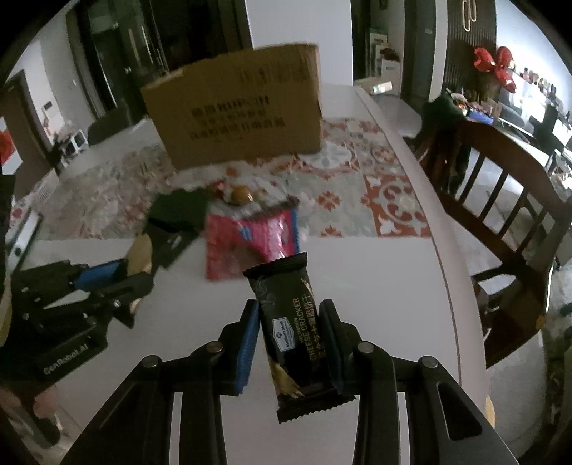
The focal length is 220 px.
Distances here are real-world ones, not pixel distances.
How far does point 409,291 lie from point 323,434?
0.132m

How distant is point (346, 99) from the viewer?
44.0 centimetres

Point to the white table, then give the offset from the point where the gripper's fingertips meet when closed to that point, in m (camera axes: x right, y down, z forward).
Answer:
[375, 286], offset (0.070, -0.003, 0.042)

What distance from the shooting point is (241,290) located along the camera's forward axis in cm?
18.1

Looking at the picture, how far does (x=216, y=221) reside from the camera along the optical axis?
18.4cm

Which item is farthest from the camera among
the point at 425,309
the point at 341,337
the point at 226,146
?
the point at 226,146

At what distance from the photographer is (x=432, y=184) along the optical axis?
0.385m

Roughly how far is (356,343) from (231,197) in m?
0.209

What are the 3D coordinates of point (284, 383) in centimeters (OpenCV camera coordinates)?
(-0.3, 6.6, 9.1)

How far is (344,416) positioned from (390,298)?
3.90 inches

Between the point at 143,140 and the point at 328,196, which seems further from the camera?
the point at 143,140

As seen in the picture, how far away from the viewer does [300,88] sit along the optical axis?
20.7cm

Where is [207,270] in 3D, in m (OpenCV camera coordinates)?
(-0.072, 0.021, 0.184)

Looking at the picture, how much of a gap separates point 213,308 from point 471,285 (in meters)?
0.236

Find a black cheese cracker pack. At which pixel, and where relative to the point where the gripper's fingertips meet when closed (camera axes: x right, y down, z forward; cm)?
[290,329], offset (-0.1, 0.4, -2.6)

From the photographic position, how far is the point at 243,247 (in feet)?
0.577

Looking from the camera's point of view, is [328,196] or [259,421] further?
[328,196]

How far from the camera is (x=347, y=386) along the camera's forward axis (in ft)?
0.204

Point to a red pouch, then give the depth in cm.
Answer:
[250, 243], 17.5 cm

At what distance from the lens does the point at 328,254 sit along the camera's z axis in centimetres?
19.3
